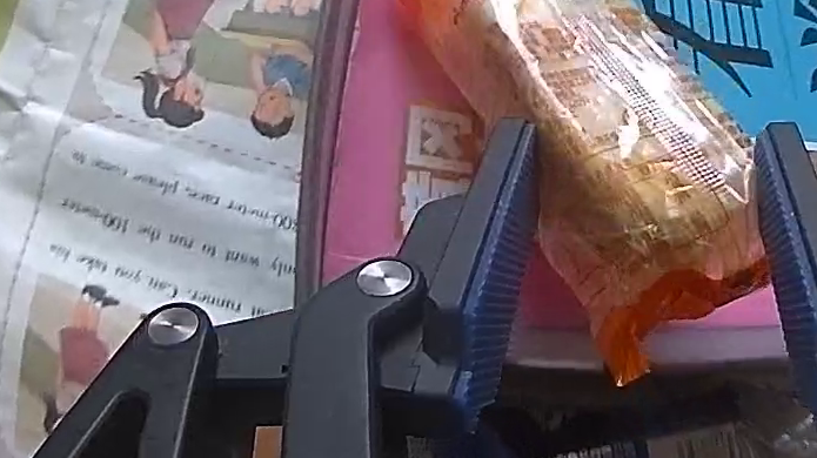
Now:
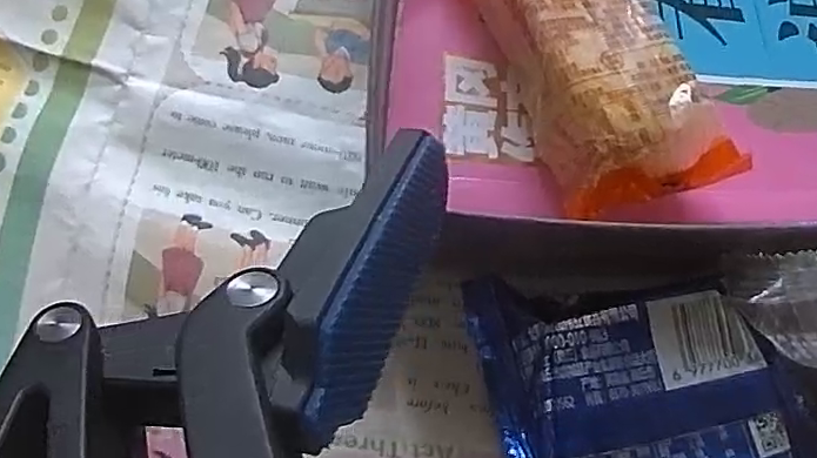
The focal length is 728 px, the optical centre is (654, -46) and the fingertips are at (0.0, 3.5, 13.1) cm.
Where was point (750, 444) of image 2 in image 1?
out of view
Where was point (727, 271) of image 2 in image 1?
[748, 409]
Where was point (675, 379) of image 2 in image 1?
out of view
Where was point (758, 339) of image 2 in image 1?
out of view
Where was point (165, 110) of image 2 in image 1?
[66, 149]
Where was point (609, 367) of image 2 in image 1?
out of view
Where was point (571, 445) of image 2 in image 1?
out of view
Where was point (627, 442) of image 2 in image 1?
out of view
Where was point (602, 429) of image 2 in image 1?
out of view
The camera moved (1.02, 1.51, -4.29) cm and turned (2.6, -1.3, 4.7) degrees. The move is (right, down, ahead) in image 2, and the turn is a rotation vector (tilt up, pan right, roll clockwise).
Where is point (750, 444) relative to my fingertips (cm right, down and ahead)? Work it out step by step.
In image 1: out of view, so can't triangulate
Depth ≈ 13.4 cm
Right of the camera ≈ 2.1 cm
Down from the camera ≈ 10.9 cm
From the fingertips = (right, down, depth) - fingertips = (2.1, 10.9, 13.4) - (0.0, 3.5, 13.1) = (2.1, 7.4, 0.3) cm
Is that point where the fingertips would close? no
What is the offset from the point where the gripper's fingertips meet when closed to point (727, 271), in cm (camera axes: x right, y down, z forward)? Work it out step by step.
In image 1: (748, 409)
Lens distortion: too large to triangulate
Depth ≈ 15.9 cm
Right of the camera ≈ 1.7 cm
Down from the camera ≈ 7.5 cm
From the fingertips = (right, down, depth) - fingertips = (1.7, 7.5, 15.9) - (0.0, 3.5, 13.1) = (1.7, 4.0, 2.8) cm
Is that point where the fingertips would close? no
